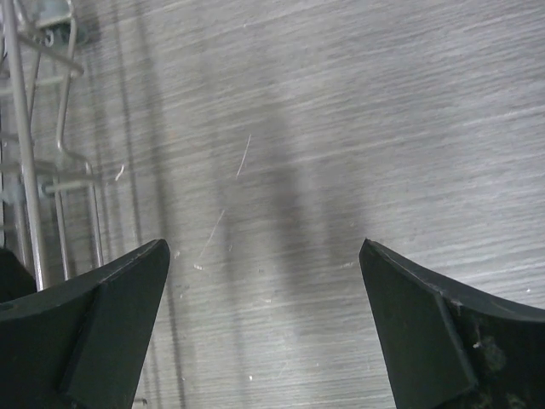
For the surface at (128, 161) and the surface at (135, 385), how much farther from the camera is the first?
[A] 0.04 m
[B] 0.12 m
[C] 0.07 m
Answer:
[B] 0.12 m
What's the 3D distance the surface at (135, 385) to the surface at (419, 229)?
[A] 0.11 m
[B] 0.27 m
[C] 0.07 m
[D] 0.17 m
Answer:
[D] 0.17 m
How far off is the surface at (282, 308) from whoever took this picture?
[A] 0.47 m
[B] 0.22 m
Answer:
[B] 0.22 m
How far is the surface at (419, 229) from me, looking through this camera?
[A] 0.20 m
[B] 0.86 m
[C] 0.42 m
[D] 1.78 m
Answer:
[A] 0.20 m
